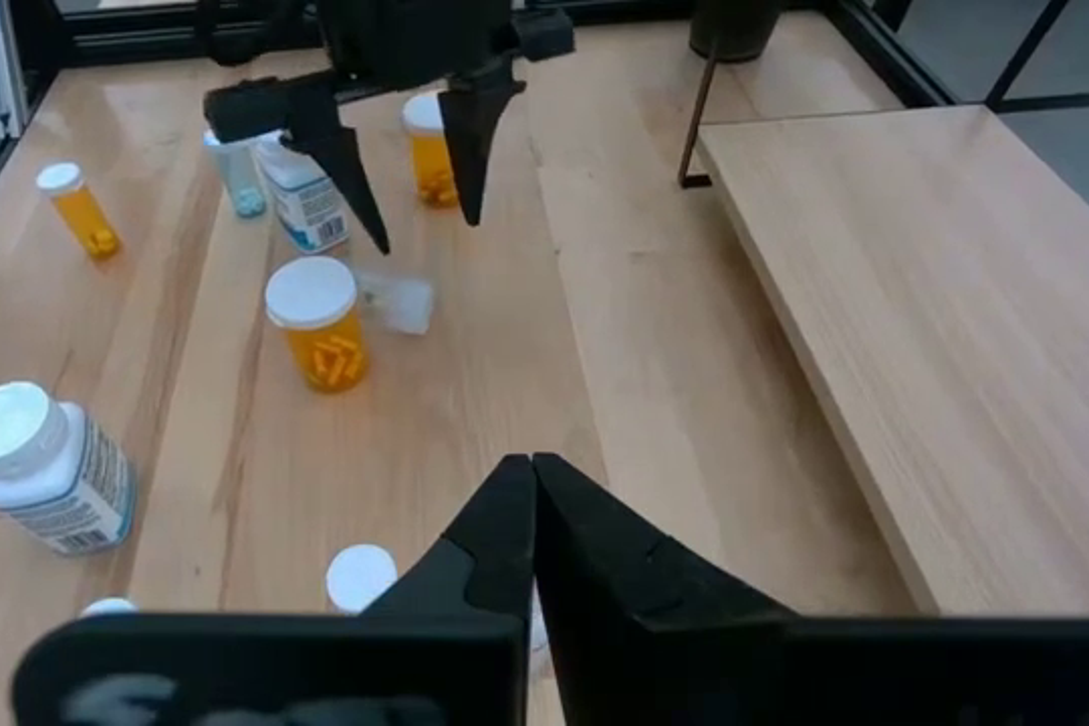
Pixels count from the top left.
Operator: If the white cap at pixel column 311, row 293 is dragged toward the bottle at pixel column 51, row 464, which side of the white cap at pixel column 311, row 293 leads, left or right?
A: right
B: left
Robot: B
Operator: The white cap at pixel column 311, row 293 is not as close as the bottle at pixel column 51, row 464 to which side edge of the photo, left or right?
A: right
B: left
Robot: B
